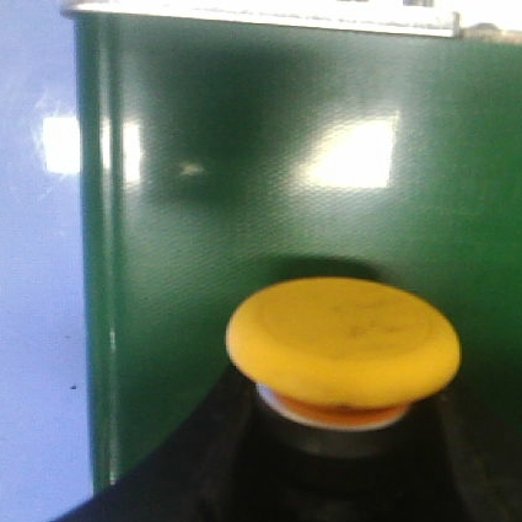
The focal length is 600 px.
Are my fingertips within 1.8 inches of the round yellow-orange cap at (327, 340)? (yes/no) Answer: yes
